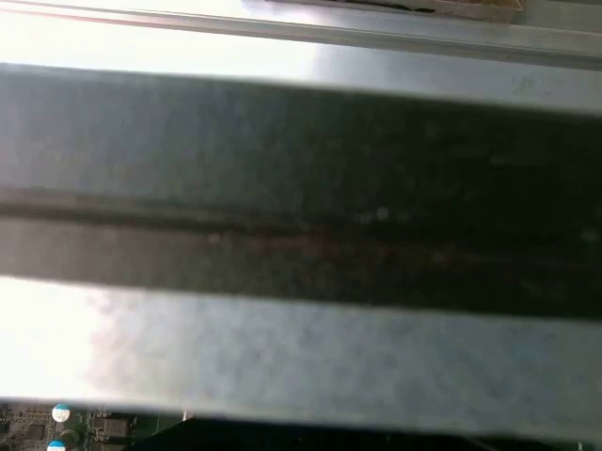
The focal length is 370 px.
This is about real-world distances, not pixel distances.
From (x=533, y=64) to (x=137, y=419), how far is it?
27.0 centimetres

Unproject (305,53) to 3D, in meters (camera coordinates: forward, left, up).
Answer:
(0.204, -0.004, 0.097)

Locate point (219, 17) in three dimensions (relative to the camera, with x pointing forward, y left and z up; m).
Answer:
(0.204, 0.044, 0.117)

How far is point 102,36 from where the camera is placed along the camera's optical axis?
20.3cm

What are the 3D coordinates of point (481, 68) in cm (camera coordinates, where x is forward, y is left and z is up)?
(20.5, -10.1, 9.0)

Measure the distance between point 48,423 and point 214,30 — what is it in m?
0.209

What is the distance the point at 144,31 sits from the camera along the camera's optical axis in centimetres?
20.3

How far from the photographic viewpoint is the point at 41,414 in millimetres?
161

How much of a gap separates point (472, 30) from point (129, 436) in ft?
0.877

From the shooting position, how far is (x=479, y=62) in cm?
20.5

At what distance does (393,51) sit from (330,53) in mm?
35

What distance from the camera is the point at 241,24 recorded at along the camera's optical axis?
0.204 m

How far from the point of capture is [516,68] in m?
0.205

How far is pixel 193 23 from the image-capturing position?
0.204 m

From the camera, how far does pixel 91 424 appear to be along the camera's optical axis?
0.161 meters

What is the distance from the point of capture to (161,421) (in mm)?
162

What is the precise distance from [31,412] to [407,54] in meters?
0.254
